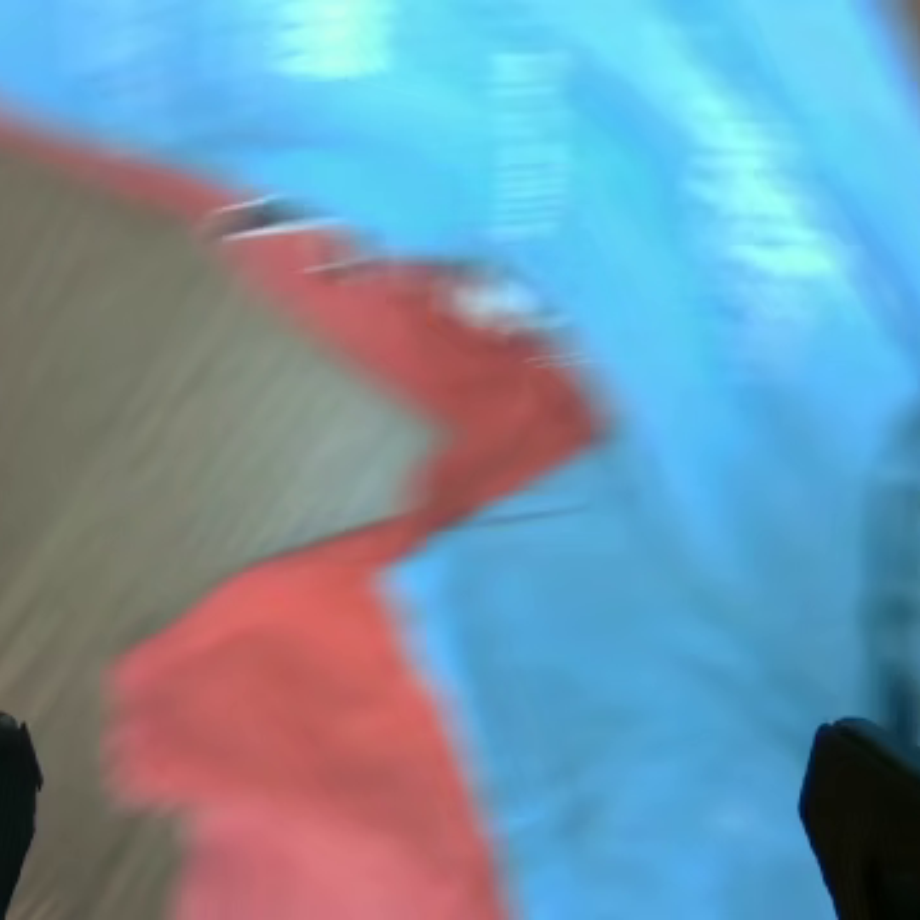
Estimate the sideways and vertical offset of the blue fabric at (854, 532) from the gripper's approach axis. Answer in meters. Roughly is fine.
0.12 m right, then 0.04 m down
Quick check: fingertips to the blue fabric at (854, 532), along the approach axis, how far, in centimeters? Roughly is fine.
About 13 cm
